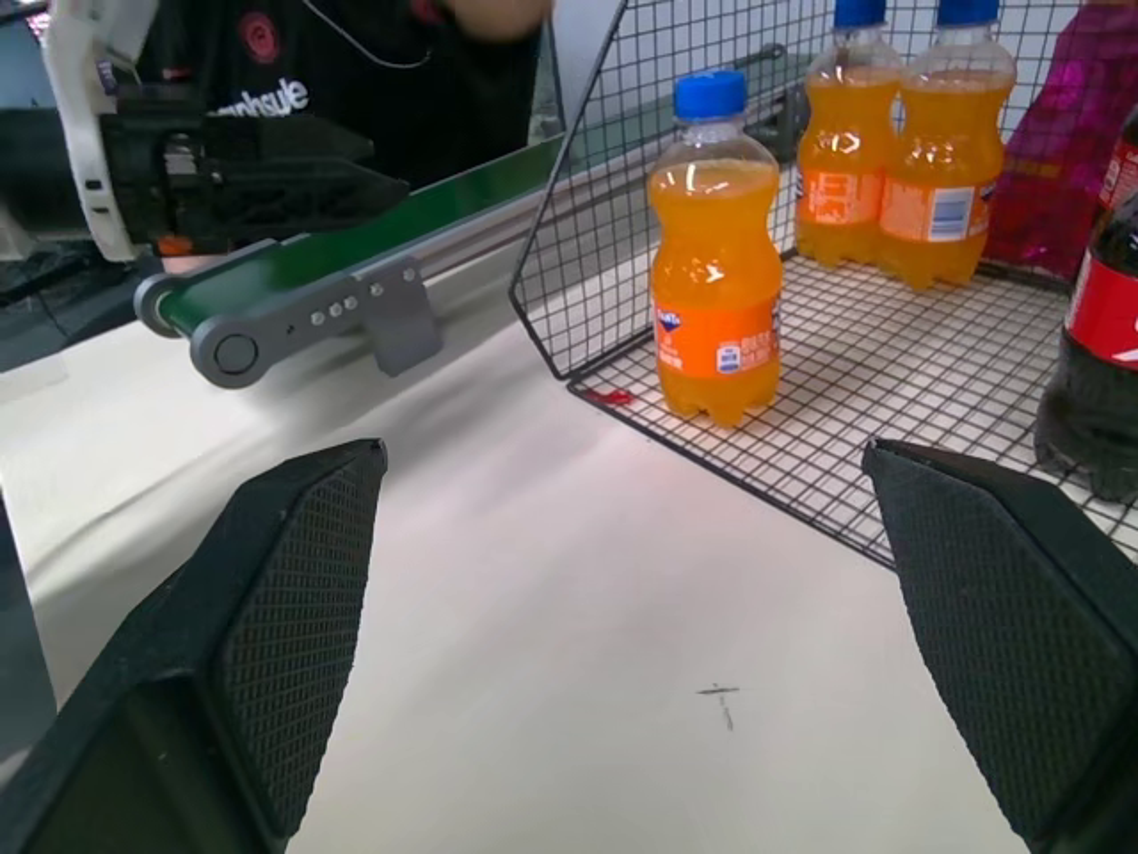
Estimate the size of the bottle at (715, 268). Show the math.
Real size ≈ 16.2 cm
Opposite edges: (709, 72), (721, 427)
Size in the image = √((721 − 709)² + (427 − 72)²) = 355 px
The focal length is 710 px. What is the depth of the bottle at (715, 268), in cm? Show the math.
Distance = focal length × real size / size in the image = 710 × 16.2 / 355 = 32.4 cm
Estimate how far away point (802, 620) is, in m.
0.261
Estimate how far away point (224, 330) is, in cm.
35.8
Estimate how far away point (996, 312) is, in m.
0.406
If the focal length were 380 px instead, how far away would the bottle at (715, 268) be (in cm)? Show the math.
Distance = focal length × real size / size in the image = 380 × 16.2 / 355 = 17.3 cm
